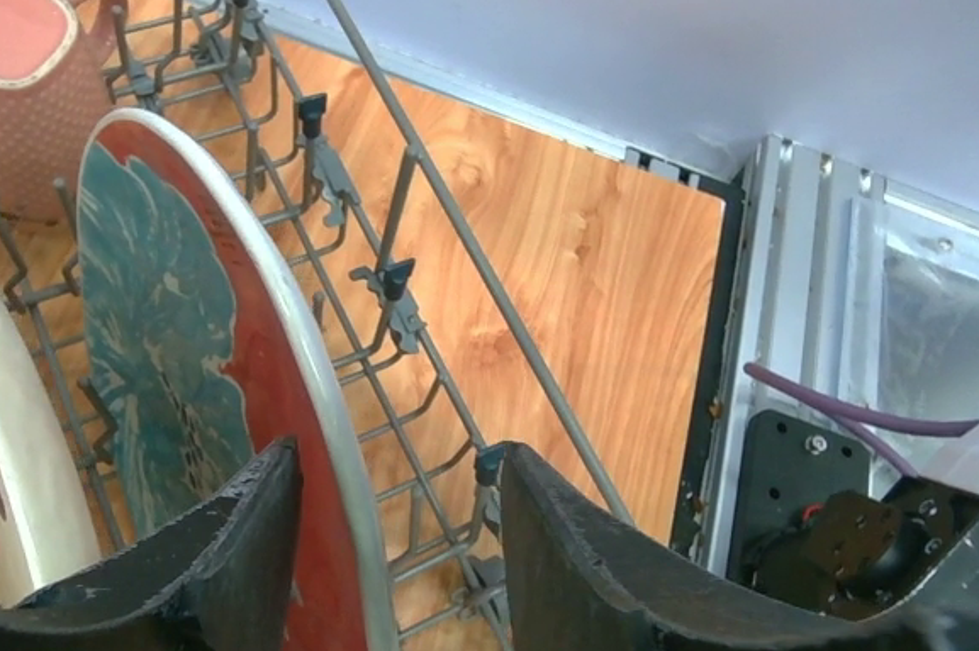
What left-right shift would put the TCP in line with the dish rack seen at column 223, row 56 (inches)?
left: 4
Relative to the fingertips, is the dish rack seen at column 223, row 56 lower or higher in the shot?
higher
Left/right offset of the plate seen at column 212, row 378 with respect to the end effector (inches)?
left: 2
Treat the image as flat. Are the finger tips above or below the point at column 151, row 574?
above
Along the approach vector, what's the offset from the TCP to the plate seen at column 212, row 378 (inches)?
2
